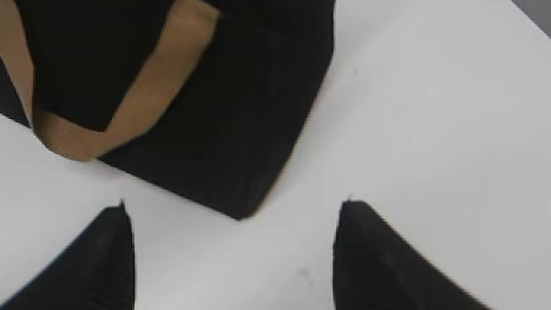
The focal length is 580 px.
[request] Distance of the bag located at [254, 72] from the gripper fingertips?
[a] 23.1 centimeters
[b] 10.7 centimeters
[reply] a
